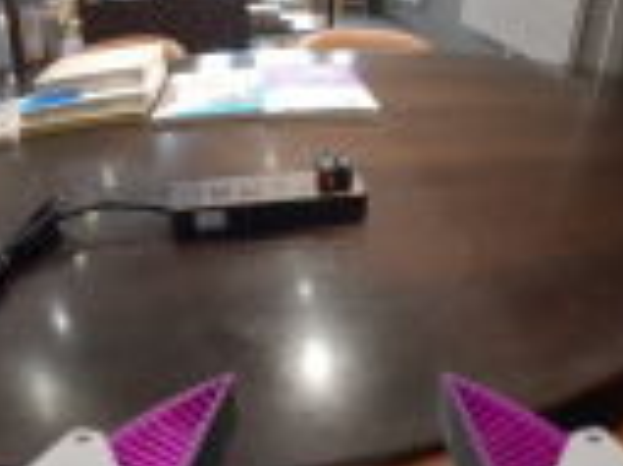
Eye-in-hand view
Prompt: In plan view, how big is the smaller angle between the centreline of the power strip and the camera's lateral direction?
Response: Approx. 12 deg.

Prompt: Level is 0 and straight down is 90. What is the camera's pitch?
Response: Approx. 39 deg.

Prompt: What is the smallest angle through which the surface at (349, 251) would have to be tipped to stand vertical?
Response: Approx. 90 deg.

